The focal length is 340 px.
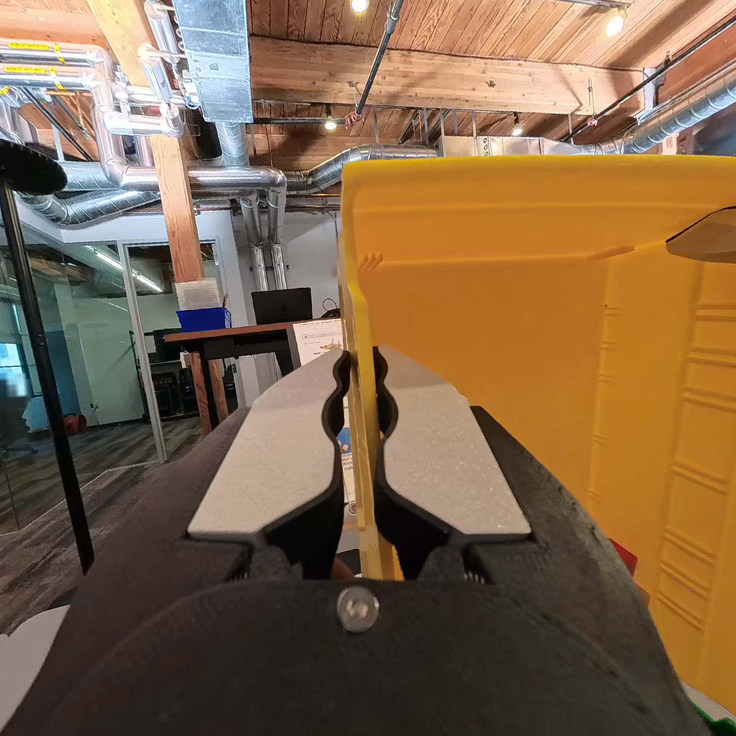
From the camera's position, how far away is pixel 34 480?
3.379 m

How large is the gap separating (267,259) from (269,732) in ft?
15.928

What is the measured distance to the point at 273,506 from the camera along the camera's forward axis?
0.218 ft

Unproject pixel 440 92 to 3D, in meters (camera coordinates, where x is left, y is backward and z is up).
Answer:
(-0.635, -3.022, 2.419)

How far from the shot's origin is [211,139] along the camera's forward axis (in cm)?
314.1

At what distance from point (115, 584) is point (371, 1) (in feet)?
11.830

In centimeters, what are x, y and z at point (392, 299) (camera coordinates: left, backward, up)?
(-1.3, -18.7, 3.8)

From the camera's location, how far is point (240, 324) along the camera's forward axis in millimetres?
3805

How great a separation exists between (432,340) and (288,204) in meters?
4.664

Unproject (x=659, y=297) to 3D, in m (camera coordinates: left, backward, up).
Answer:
(-0.162, -0.191, 0.039)

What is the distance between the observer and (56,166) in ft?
4.437

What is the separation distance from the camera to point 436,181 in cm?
11.7

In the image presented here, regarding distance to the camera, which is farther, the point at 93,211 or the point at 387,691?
the point at 93,211

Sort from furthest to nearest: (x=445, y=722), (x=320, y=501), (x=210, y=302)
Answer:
(x=210, y=302), (x=320, y=501), (x=445, y=722)

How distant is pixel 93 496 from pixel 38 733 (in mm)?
3896

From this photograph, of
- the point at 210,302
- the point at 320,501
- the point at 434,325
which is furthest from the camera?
the point at 210,302

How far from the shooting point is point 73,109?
2.900 metres

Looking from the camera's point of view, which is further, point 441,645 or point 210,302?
point 210,302

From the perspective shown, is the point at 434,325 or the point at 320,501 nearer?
the point at 320,501

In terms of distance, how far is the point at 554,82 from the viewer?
3.326 metres

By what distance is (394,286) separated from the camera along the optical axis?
0.186 meters

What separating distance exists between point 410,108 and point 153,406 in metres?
4.291

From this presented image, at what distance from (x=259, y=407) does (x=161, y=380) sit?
16.462 ft
